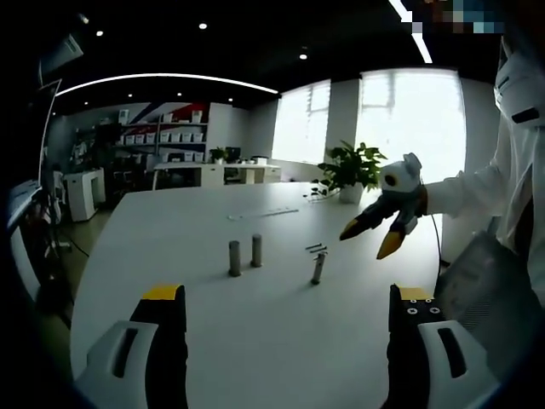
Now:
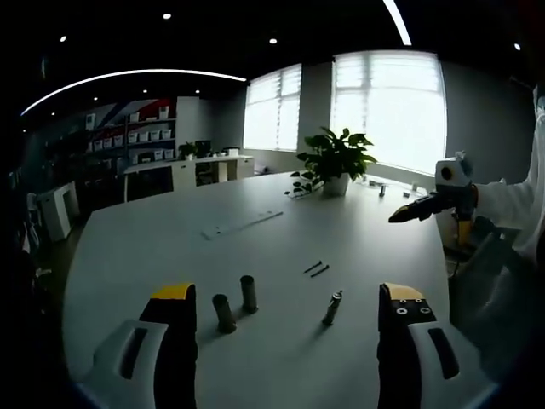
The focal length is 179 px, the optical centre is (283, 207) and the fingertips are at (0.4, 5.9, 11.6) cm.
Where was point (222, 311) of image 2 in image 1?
[235, 254]
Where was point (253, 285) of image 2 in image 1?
[260, 244]
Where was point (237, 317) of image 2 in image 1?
[244, 268]
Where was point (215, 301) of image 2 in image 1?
[231, 246]
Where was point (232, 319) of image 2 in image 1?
[240, 265]
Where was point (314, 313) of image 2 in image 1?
[306, 274]
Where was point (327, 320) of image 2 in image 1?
[315, 280]
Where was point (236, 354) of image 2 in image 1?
[236, 291]
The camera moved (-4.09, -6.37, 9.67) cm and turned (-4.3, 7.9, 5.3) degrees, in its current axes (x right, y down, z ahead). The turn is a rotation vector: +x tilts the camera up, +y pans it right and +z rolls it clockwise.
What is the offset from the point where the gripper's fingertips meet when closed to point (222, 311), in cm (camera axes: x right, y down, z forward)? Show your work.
Same point in image 1: (235, 254)
Lens distortion: too large to triangulate
Estimated depth ≈ 18.8 cm
Right of the camera ≈ -7.7 cm
Down from the camera ≈ 13.0 cm
From the fingertips = (right, down, depth) - fingertips = (-7.7, 13.0, 18.8) - (0.4, 5.9, 11.6) = (-8.1, 7.1, 7.2) cm
Between the fingers? no
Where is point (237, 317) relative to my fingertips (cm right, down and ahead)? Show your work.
Same point in image 1: (244, 268)
Lens distortion: too large to triangulate
Estimated depth ≈ 23.2 cm
Right of the camera ≈ -7.2 cm
Down from the camera ≈ 16.9 cm
From the fingertips = (right, down, depth) - fingertips = (-7.2, 16.9, 23.2) - (0.4, 5.9, 11.6) = (-7.6, 11.0, 11.6) cm
Between the fingers? no
